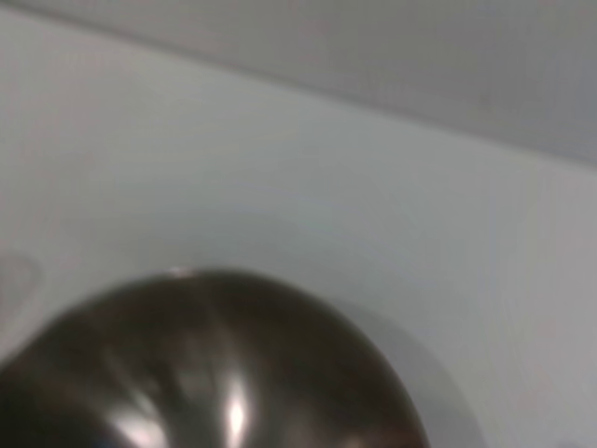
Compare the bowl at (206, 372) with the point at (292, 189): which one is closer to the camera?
bowl at (206, 372)
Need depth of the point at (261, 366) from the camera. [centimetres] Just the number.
31.1
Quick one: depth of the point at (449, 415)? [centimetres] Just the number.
31.9
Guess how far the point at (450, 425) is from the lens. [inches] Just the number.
12.4
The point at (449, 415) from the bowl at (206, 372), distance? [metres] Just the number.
0.137
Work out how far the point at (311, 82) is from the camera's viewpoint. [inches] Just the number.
18.4
